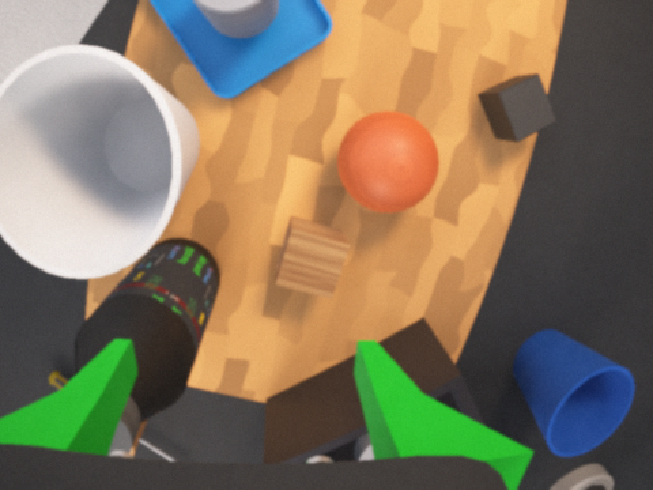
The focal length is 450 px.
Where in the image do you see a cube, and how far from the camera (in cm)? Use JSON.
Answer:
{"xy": [312, 257], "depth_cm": 25.1}

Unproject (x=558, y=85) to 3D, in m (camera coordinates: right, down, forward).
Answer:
(0.163, -0.110, 0.270)

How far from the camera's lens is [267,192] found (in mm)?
272

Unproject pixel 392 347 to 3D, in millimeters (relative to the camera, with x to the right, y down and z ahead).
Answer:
(45, 69, 293)

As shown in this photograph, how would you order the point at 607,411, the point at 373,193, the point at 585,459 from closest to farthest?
the point at 373,193, the point at 607,411, the point at 585,459

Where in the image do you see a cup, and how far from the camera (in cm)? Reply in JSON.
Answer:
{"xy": [83, 161], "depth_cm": 22.5}

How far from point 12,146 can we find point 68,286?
0.14m

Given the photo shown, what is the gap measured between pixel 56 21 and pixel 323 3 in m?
0.98

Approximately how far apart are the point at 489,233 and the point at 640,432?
0.33m

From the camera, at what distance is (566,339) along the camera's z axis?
11.78 inches

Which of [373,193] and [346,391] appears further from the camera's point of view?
[346,391]

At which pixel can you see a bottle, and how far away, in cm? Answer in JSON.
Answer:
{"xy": [155, 327], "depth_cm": 16.9}

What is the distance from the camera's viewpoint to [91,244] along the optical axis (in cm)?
18.3

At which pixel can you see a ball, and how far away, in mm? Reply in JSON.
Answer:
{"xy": [388, 162], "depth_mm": 217}

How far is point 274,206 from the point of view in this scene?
274 mm

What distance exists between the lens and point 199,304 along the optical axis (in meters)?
0.22

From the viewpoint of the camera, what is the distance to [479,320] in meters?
0.31

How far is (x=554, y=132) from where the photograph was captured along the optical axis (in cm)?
27.9

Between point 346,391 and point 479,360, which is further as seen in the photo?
point 479,360

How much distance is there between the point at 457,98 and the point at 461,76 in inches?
0.57

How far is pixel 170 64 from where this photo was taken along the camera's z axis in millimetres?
243
